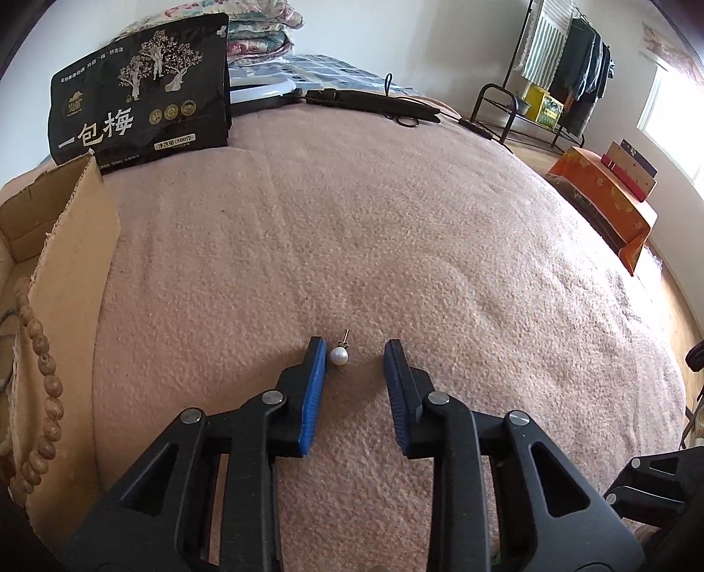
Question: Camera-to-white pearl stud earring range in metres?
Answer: 0.118 meters.

